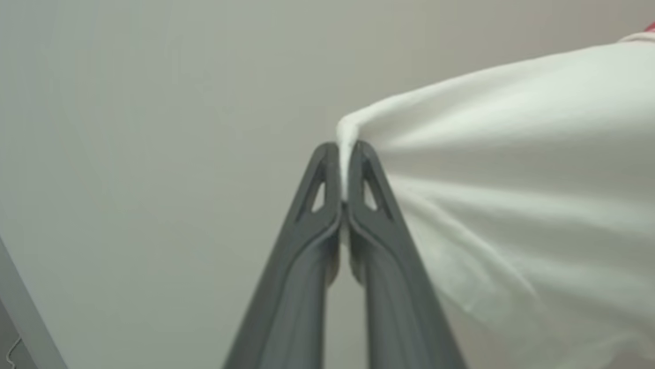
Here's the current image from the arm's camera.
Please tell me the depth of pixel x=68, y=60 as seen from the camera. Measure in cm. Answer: Looks like 26.1 cm.
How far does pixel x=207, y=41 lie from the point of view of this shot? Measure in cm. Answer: It's about 26.5 cm away.
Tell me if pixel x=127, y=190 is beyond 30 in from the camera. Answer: no
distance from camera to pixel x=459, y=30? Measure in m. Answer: 0.278 m, roughly.
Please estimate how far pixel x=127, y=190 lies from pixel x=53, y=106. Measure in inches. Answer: Looks like 2.9 in.
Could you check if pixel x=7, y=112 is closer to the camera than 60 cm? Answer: yes
